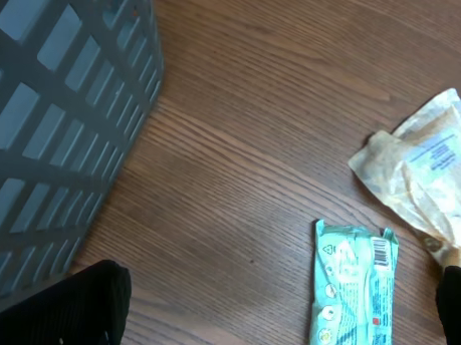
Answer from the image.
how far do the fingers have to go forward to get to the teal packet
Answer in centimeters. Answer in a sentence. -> The teal packet is 15.4 centimeters ahead.
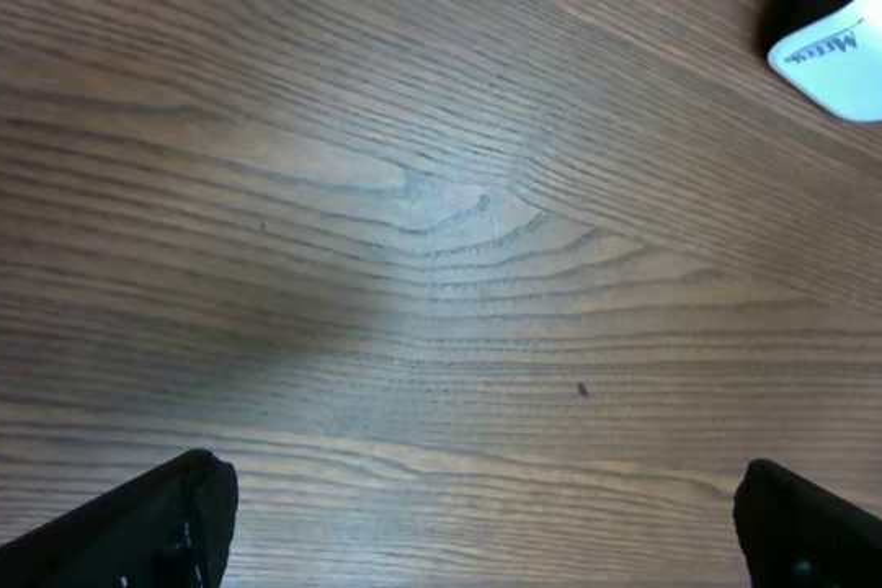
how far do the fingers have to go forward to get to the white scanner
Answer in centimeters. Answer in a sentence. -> The white scanner is 20.2 centimeters ahead.
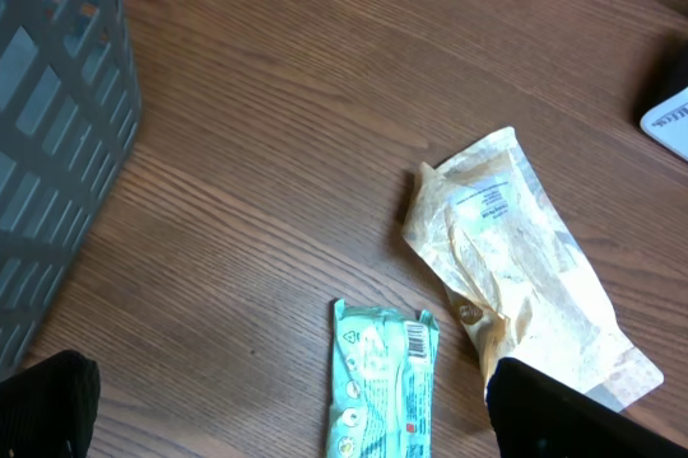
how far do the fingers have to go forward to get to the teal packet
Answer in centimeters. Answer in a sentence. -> The teal packet is 15.6 centimeters ahead.
